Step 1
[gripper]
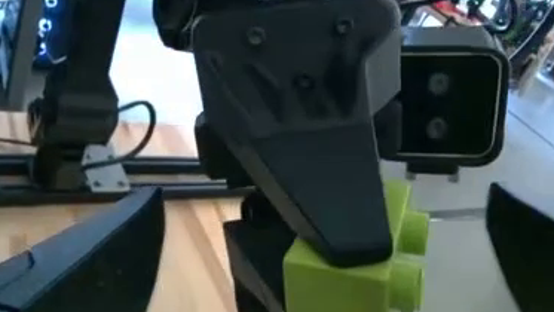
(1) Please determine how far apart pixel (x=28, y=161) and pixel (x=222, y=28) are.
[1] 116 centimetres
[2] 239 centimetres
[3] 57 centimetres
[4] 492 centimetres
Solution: 3
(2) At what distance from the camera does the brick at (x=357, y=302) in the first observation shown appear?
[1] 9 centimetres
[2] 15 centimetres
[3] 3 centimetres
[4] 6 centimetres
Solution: 1
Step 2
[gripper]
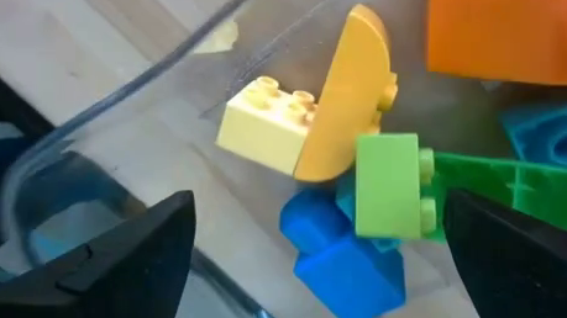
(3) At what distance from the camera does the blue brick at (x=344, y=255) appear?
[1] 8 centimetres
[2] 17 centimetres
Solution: 2
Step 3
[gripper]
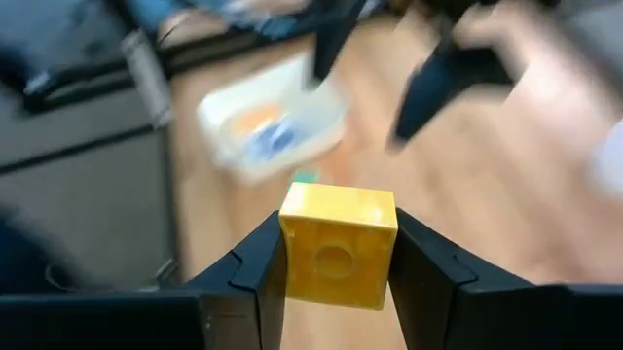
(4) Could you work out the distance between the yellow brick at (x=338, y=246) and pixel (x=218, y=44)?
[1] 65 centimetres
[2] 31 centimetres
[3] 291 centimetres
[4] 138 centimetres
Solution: 1
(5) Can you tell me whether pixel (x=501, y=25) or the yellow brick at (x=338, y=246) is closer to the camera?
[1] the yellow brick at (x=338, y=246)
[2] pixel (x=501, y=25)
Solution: 1
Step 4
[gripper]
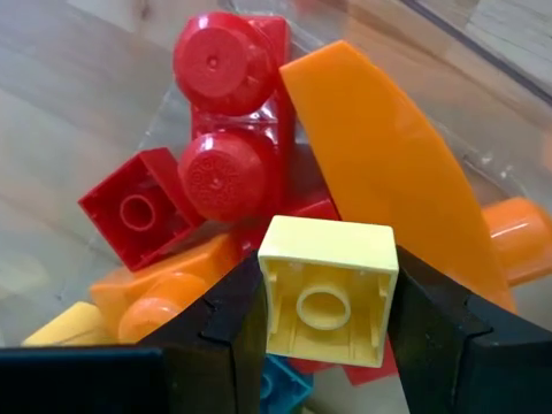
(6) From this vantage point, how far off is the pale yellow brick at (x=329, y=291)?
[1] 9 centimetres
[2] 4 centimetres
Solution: 1
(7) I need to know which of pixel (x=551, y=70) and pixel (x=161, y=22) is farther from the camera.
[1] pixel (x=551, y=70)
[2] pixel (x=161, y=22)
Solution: 2
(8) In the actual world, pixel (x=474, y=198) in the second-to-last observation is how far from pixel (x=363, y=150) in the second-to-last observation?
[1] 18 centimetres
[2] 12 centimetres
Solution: 1
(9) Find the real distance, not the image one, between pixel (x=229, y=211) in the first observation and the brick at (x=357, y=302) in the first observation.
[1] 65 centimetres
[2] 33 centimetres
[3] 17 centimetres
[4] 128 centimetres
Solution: 1
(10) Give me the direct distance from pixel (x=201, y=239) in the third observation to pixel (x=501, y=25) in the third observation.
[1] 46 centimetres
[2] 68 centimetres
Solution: 2
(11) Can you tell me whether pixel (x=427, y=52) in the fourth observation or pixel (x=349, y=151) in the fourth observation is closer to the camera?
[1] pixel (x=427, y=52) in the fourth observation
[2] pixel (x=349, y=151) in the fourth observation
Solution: 2
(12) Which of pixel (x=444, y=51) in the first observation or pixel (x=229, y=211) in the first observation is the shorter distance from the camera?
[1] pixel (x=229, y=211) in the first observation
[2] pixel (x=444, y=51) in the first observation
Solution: 2
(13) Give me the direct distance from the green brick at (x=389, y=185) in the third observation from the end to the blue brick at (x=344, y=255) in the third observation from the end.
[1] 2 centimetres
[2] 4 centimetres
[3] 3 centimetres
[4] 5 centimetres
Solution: 4
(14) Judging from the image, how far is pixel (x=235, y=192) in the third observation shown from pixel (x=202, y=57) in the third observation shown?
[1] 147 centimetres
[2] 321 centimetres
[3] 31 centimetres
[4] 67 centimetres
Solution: 3
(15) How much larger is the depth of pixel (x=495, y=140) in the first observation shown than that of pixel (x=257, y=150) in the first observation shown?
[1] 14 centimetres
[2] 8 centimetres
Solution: 2
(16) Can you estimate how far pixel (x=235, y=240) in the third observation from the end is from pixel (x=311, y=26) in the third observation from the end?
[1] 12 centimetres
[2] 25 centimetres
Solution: 1
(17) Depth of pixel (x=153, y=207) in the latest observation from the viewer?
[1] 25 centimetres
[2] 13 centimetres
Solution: 2
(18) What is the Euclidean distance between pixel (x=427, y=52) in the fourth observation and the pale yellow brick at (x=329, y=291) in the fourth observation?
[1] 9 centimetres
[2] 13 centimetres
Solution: 1
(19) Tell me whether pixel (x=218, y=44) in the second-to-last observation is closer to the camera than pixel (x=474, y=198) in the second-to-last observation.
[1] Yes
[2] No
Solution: 2
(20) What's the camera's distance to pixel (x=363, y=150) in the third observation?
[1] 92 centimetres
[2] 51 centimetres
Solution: 2
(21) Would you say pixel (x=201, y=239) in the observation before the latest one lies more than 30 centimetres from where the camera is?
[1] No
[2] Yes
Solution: 2
